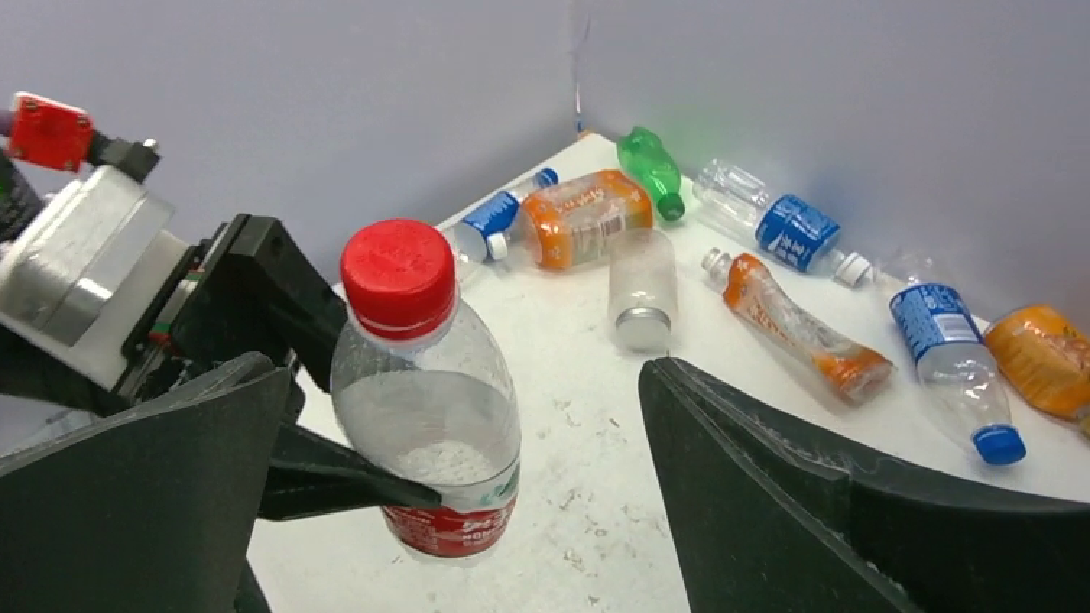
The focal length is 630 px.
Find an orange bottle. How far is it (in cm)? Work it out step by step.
Position in the image: (593, 206)
Endpoints: (523, 238), (648, 199)
Span in the image = √((648 - 523)² + (238 - 199)²) = 131 px
Real span ≈ 15.2 cm
Distance from the camera = focal length × real span / span in the image = 630 × 15.2 / 131 = 73.1 cm
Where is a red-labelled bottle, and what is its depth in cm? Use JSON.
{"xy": [424, 391], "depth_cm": 19.9}
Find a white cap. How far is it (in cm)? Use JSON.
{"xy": [853, 268], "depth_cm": 66.4}
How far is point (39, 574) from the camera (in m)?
0.066
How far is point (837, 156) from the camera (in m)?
0.657
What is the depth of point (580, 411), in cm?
62.4
